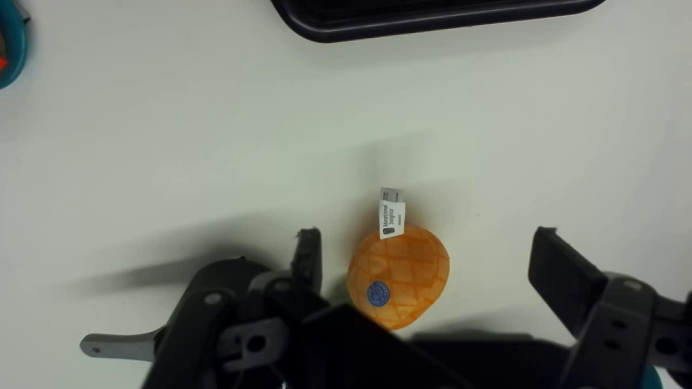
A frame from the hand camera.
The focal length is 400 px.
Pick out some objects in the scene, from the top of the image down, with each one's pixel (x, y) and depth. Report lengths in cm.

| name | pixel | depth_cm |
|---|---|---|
| teal bowl | [12, 28] | 26.9 |
| orange plush toy | [393, 281] | 31.7 |

